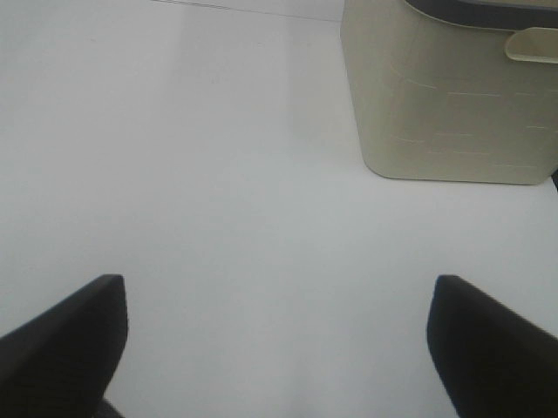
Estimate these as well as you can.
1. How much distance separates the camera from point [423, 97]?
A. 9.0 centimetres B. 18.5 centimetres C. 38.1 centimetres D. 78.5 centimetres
C
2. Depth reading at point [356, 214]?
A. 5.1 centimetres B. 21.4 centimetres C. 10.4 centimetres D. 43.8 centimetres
D
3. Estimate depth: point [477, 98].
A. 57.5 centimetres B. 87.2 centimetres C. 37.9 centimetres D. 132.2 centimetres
C
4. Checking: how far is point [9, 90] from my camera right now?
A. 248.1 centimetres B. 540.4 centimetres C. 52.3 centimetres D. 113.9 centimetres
C
